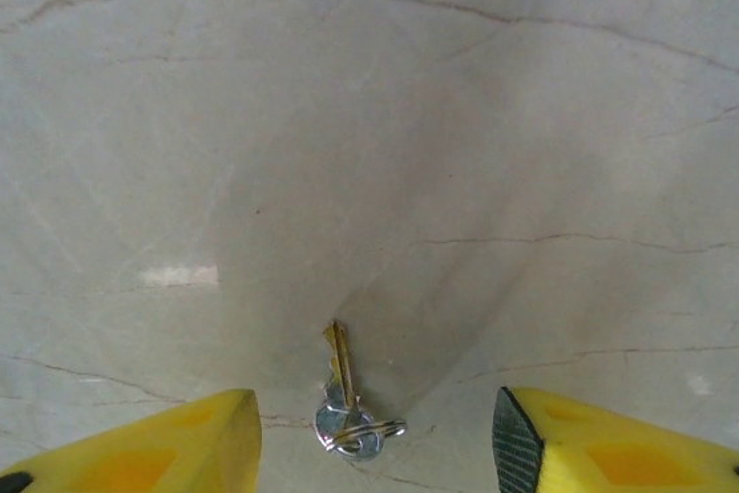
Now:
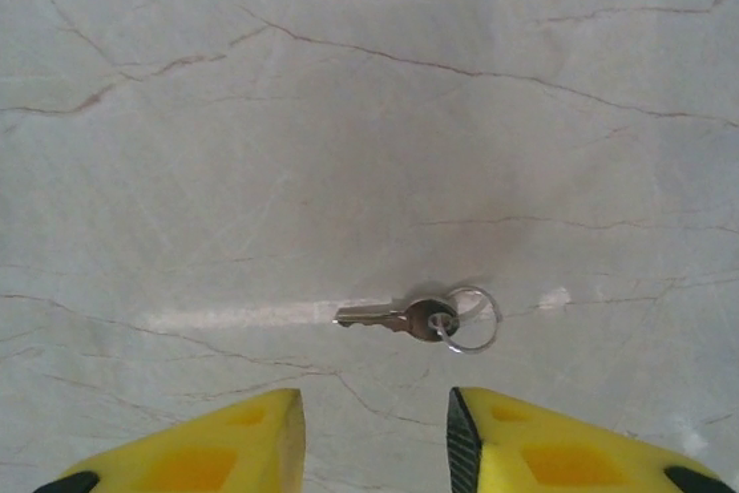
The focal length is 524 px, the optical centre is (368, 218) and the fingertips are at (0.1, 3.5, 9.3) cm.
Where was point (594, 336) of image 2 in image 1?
[662, 393]
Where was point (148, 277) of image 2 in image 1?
[55, 305]
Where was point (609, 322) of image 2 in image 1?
[685, 375]
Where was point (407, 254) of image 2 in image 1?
[406, 283]
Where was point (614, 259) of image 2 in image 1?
[704, 294]
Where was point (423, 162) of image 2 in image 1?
[430, 155]
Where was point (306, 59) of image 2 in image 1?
out of view
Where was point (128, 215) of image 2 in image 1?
[17, 225]
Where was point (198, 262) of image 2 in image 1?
[120, 288]
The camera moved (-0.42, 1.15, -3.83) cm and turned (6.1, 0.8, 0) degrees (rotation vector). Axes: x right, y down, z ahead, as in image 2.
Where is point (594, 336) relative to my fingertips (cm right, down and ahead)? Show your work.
In image 1: (662, 393)
Lens distortion: small
Without the rotation = (662, 393) rotated by (-6.1, -0.8, 0) degrees = (665, 456)
Parallax in y = 456 - 336 = 120 px
Pixels from centre = 456 - 218 = 238 px
Depth = (focal length × move down - pixels from centre × move ahead) / parallax = (524 × 1.15 - 238 × (-3.83)) / 120 = (602.6 - (-911.54)) / 120 = 1514.14 / 120 = 12.6 cm
Right of the camera = (x - centre x) × depth / focal length = (594 - 368) × 12.6 / 524 = 5.4 cm
Down from the camera = (y - centre y) × depth / focal length = (336 - 218) × 12.6 / 524 = 2.8 cm
From the fingertips = (right, down, depth) - fingertips = (5.4, 2.8, 12.6) - (0.1, 3.5, 9.3) = (5.3, -0.7, 3.3) cm
Between the fingers? no
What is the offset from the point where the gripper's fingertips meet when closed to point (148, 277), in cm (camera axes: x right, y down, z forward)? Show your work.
In image 1: (55, 305)
Lens distortion: small
Without the rotation = (55, 305) rotated by (-6.1, -0.8, 0) degrees = (37, 365)
Parallax in x = 37 - 148 = -111 px
Pixels from centre = 37 - 368 = -331 px
Depth = (focal length × move right - pixels from centre × move ahead) / parallax = (524 × (-0.42) - (-331) × (-3.83)) / (-111) = (-220.08 - 1267.73) / (-111) = -1487.81 / (-111) = 13.4 cm
Right of the camera = (x - centre x) × depth / focal length = (148 - 368) × 13.4 / 524 = -5.6 cm
Down from the camera = (y - centre y) × depth / focal length = (277 - 218) × 13.4 / 524 = 1.5 cm
From the fingertips = (right, down, depth) - fingertips = (-5.6, 1.5, 13.4) - (0.1, 3.5, 9.3) = (-5.7, -2.0, 4.1) cm
Between the fingers? no
